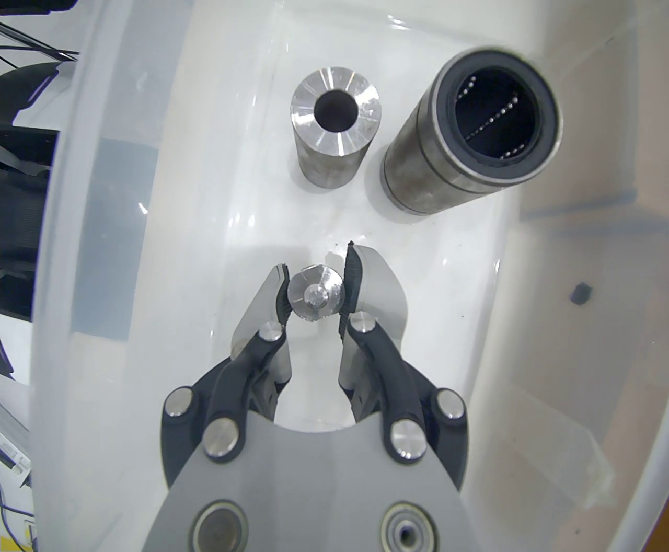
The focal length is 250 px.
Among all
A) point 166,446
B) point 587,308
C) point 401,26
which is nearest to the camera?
point 166,446

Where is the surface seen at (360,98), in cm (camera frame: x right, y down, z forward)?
(1.4, -7.0, 10.1)

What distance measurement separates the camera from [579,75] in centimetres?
11.6

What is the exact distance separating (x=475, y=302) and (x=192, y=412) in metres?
0.164

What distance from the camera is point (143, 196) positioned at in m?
0.151

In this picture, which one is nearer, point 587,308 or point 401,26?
point 587,308

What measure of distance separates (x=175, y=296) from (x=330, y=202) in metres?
0.113

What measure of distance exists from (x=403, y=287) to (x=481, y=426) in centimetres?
10.1

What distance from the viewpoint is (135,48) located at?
144mm

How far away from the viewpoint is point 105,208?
151 millimetres

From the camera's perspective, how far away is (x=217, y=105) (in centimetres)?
14.9

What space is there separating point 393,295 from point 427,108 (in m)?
0.069

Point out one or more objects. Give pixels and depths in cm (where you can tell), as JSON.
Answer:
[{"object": "hollow steel sleeve", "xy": [335, 131]}, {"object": "linear ball bearing", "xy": [471, 131], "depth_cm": 11.4}]

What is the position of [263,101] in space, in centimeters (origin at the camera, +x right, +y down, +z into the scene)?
(-3.9, -10.1, 15.0)

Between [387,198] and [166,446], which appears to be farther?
[387,198]

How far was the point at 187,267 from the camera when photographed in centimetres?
15.4

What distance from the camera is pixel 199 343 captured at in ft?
0.514

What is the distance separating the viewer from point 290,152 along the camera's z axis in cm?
15.2
